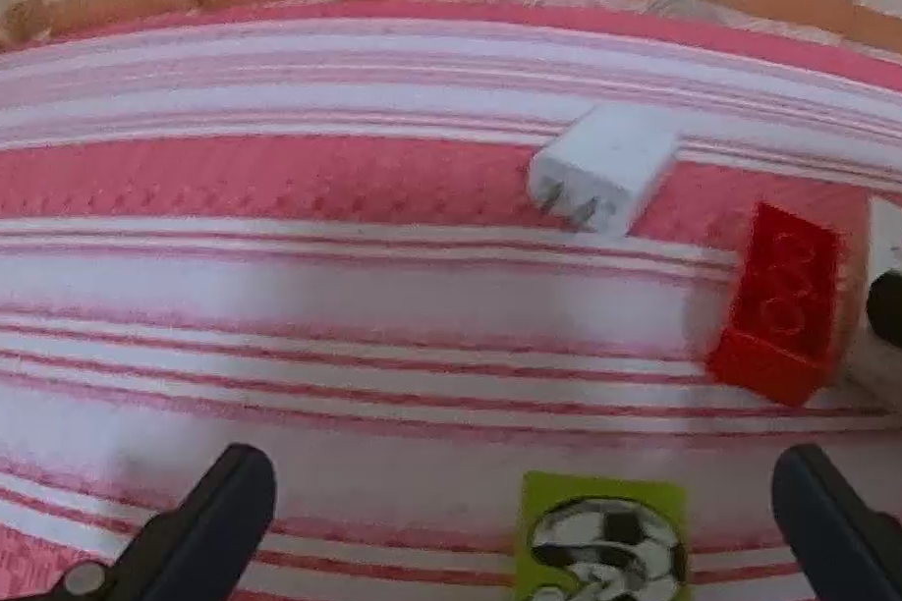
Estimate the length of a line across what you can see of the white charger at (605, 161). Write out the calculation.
Actual span ≈ 3.6 cm
Edges: (560, 134), (654, 190)
Span in pixels = √((654 − 560)² + (190 − 134)²) = 109 px
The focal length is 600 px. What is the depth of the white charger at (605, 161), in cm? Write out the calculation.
Distance = focal length × actual span ÷ span in pixels = 600 × 3.6 ÷ 109 = 19.8 cm
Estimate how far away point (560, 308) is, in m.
0.17
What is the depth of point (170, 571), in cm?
6.7
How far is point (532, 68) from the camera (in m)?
0.28
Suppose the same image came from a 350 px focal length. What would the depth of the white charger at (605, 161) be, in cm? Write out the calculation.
Distance = focal length × actual span ÷ span in pixels = 350 × 3.6 ÷ 109 = 11.6 cm
